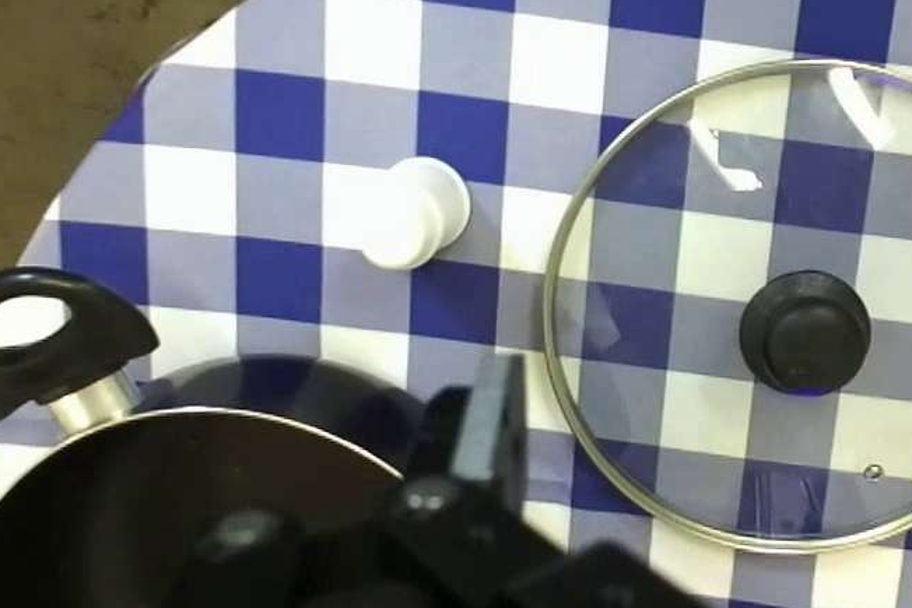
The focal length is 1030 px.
Question: Turned upside down by a half turn, would the image show the black pot at pixel (269, 461) in its right half?
Answer: yes

Question: If arms enter from the left and right edges of the photo and the nearer arm always does the grasp, should the right arm take the black pot at pixel (269, 461)?
Answer: no

Question: If this picture were projected onto a translucent screen, which side would the round knob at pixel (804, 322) be on for someone watching from behind it: right or left?
Answer: left

Question: If the round knob gets towed away from the middle of the image, which side goes last, left or right?
Answer: left

